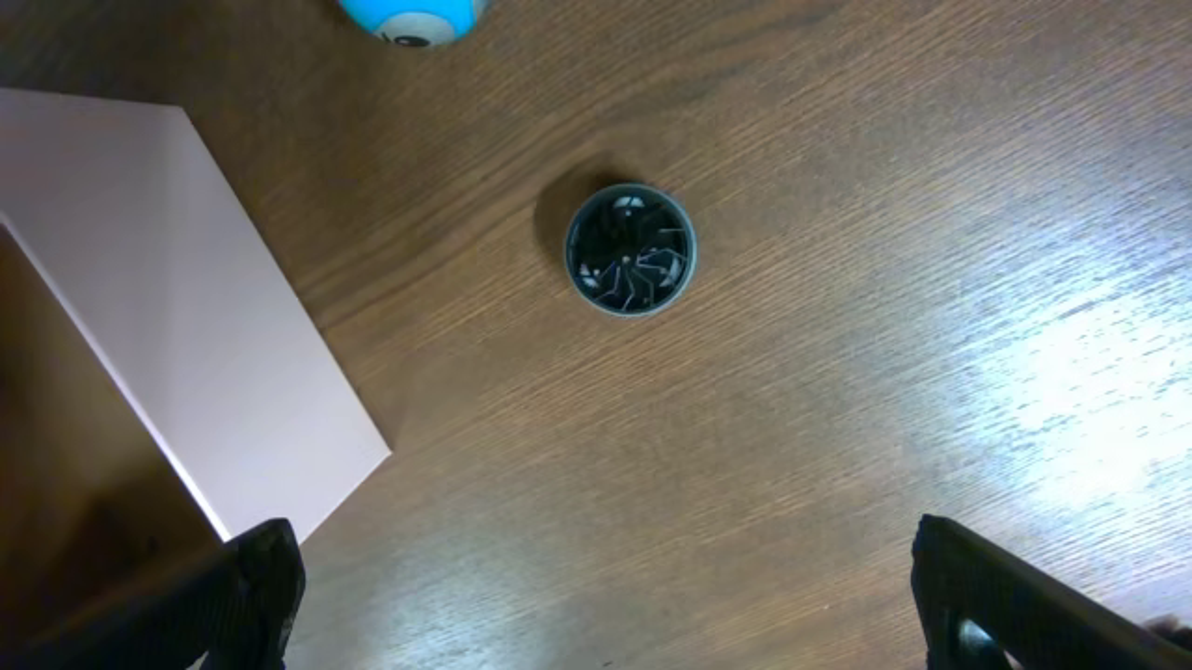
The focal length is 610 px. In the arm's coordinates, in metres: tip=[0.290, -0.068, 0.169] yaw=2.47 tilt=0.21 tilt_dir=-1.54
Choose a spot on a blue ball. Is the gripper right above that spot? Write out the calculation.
Blue ball: at (419, 30)
Going straight down, the gripper lands at: (645, 318)
Error right in the picture ≈ -0.080 m
Error up in the picture ≈ 0.104 m
Picture right, in the arm's axes = (cos(yaw), sin(yaw)) = (cos(2.47), sin(2.47)) = (-0.783, 0.622)
Picture up, in the arm's axes = (-sin(yaw), cos(yaw)) = (-0.622, -0.783)
Move = error right · picture right + error up · picture up = -0.080 · (-0.783, 0.622) + 0.104 · (-0.622, -0.783) = (-0.002, -0.131) m
Target = tip + move = (0.290, -0.068) + (-0.002, -0.131) = (0.288, -0.199) m
Distance to move = √((-0.002)² + (-0.131)²) = 0.131 m
Lined up (within 0.02 m)? 0.131 ≥ 0.02, so no
